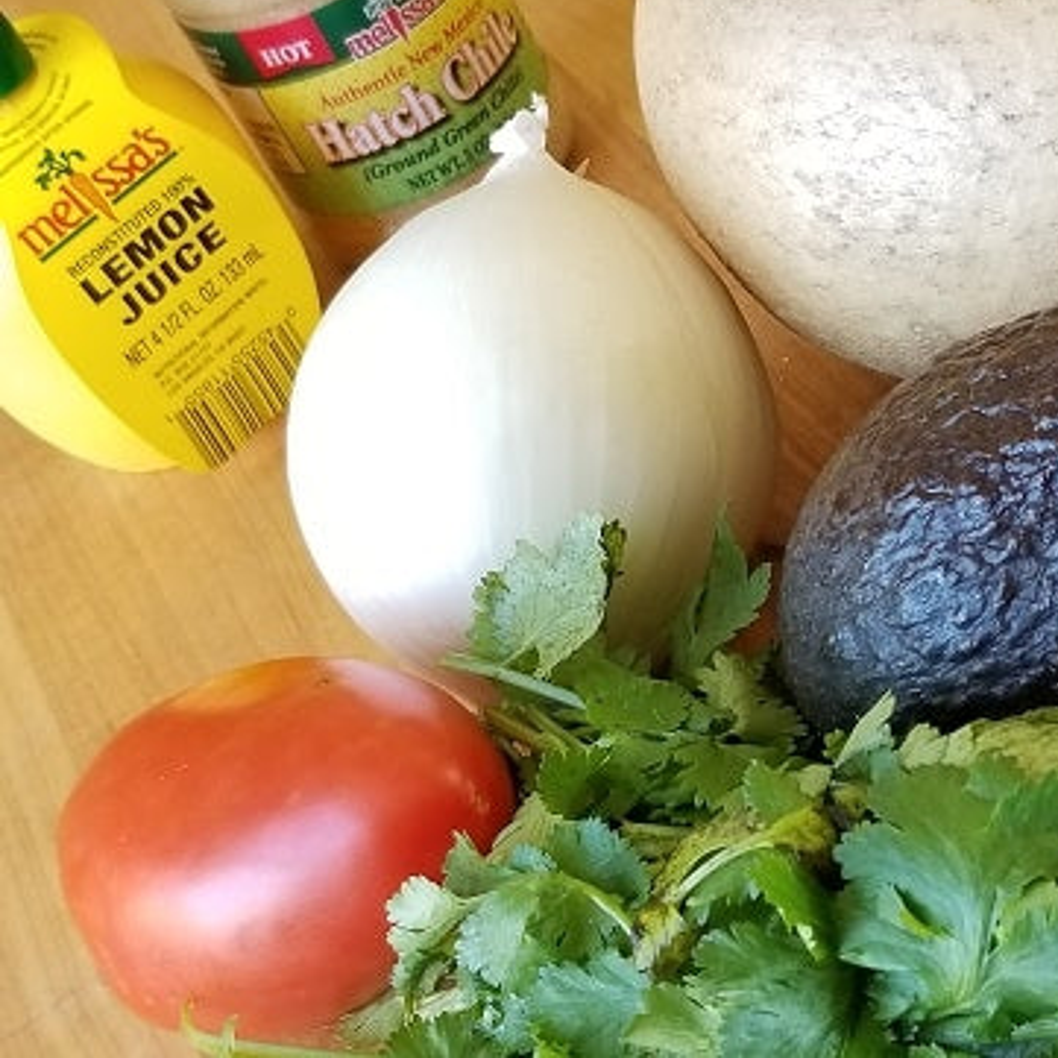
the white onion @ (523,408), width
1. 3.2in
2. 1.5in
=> 1. 3.2in
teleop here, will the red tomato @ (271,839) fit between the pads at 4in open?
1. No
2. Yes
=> 2. Yes
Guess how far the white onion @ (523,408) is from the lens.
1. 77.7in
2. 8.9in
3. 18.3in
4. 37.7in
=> 3. 18.3in
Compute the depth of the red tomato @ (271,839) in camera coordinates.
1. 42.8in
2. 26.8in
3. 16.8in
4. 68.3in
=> 3. 16.8in
